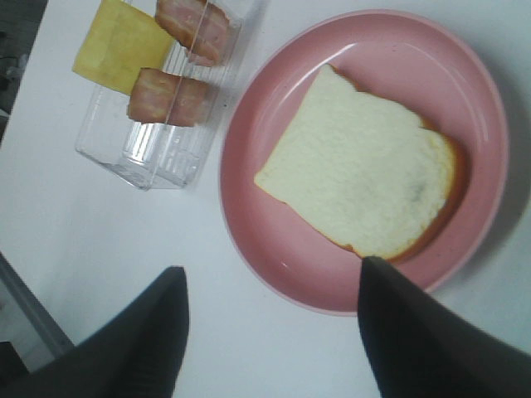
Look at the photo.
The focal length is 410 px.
If I nudge the yellow cheese square horizontally to decrease its separation from the gripper, does it move left or right?
=> Right
Would telling the robot to swing its gripper rightward in the camera frame send it toward it or away from it, with respect to the bacon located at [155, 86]?
=> Away from it
